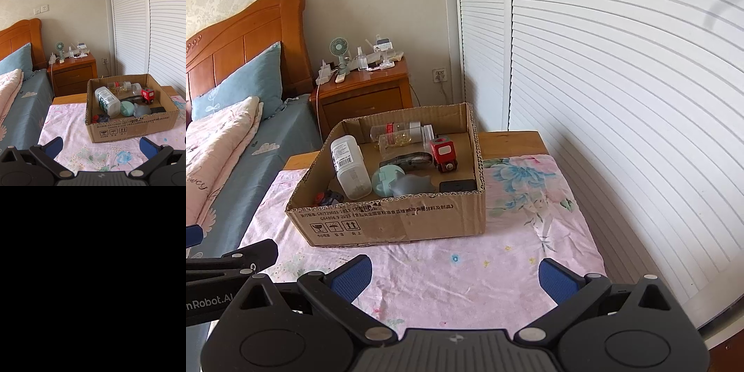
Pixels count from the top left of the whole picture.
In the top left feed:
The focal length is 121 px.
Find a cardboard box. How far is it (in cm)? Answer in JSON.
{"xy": [135, 129], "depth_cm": 30.0}
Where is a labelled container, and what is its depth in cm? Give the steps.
Pixel: (108, 102)
Opposite edges: (95, 89), (119, 113)
Apparent size = √((119 - 95)² + (113 - 89)²) = 34 px
Actual size ≈ 10.3 cm
Distance from the camera = focal length × actual size / apparent size = 121 × 10.3 / 34 = 36.7 cm
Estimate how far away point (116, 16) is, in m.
1.076
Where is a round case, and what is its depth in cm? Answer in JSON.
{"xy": [126, 108], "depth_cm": 36.4}
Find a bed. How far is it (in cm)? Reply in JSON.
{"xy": [21, 104], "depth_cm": 68.4}
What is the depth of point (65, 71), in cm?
109.3
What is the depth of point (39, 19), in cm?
97.3
